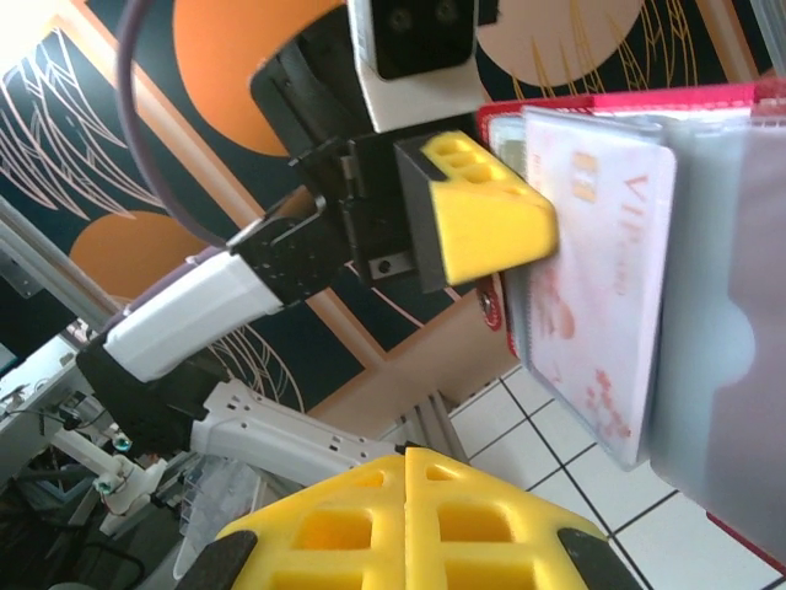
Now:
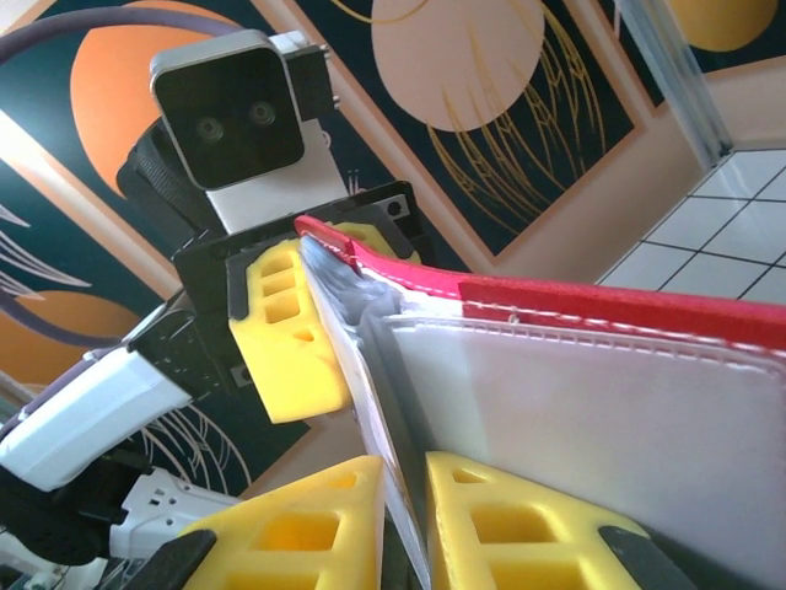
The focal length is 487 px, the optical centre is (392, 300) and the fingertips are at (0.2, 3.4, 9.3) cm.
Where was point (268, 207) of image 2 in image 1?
[416, 110]
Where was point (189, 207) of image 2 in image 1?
[323, 113]
